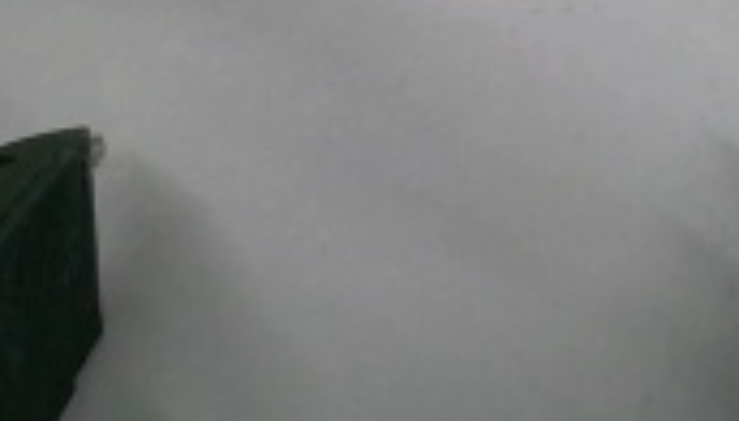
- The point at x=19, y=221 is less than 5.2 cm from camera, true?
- no
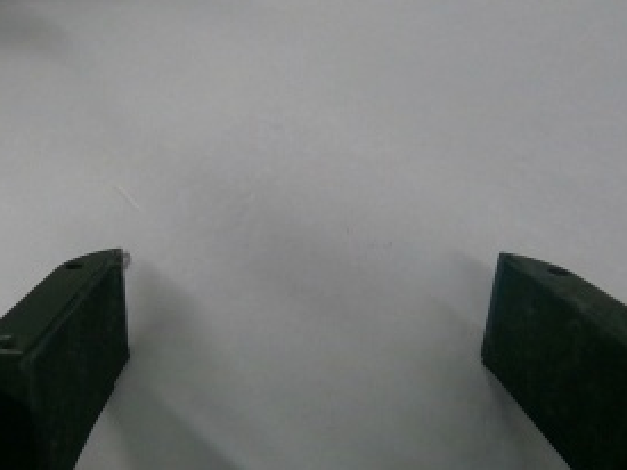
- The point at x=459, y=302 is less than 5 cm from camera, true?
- no
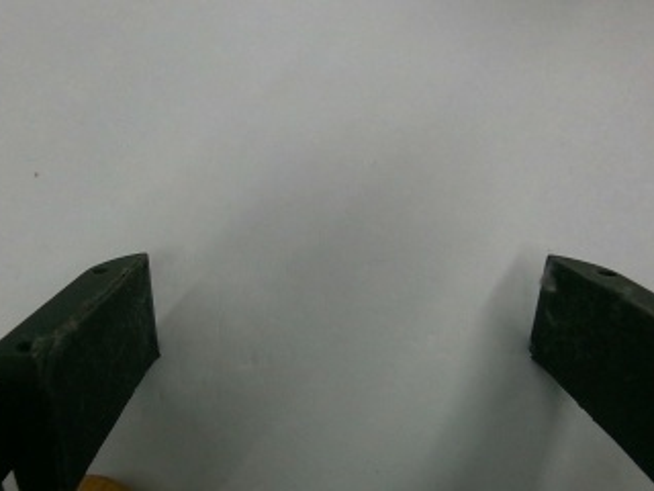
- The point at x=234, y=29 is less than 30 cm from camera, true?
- yes
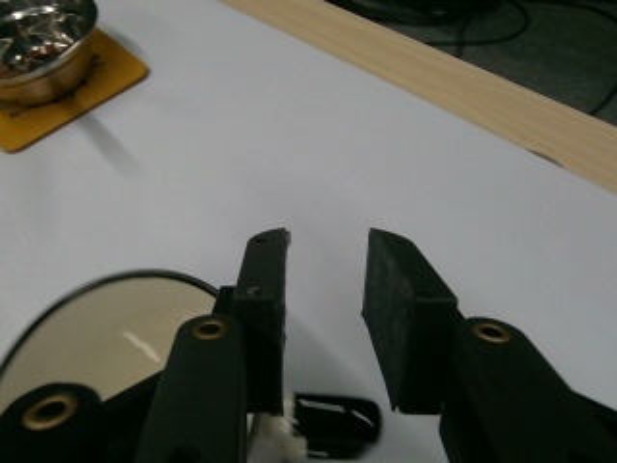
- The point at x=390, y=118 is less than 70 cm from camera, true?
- yes
